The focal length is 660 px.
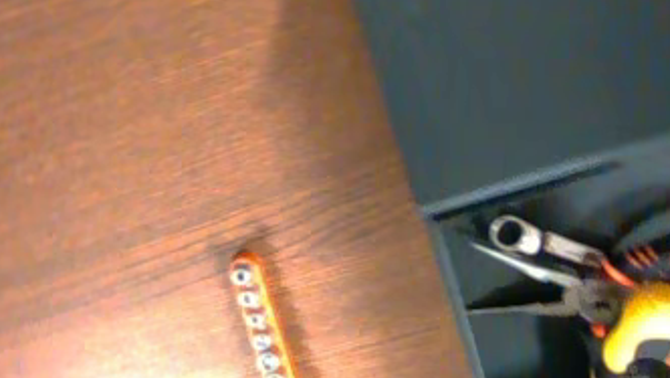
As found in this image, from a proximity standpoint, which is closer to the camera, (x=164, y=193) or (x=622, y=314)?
(x=622, y=314)

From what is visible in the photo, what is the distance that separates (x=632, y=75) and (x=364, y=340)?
199 millimetres

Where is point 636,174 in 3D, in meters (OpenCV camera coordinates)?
(0.155, -0.007, 0.341)

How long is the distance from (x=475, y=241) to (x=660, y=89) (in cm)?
12.2

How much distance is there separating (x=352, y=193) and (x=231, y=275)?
0.080m

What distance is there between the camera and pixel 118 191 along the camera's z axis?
36.3 centimetres

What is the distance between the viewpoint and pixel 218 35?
1.117ft

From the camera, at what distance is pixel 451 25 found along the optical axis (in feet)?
0.932

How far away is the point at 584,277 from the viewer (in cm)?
34.2

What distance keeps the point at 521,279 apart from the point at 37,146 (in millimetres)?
276

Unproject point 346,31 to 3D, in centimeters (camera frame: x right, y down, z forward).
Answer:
(0.6, -8.1, 33.6)

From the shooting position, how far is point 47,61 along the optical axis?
35.0 cm

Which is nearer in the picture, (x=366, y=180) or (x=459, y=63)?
(x=459, y=63)

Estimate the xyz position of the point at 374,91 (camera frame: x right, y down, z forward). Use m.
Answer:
(0.020, -0.051, 0.341)

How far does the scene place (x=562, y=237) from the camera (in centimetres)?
35.0

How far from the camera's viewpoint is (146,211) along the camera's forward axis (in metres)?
0.364

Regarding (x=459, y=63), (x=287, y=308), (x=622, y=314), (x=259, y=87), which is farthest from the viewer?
(x=287, y=308)

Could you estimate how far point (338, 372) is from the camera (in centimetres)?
37.8

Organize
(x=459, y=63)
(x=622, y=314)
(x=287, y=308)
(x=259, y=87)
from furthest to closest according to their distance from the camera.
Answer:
(x=287, y=308), (x=259, y=87), (x=622, y=314), (x=459, y=63)

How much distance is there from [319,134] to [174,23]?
3.81 inches

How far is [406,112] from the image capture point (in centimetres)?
28.0

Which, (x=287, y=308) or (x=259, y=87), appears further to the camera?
(x=287, y=308)

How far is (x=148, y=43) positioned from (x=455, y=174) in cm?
18.1
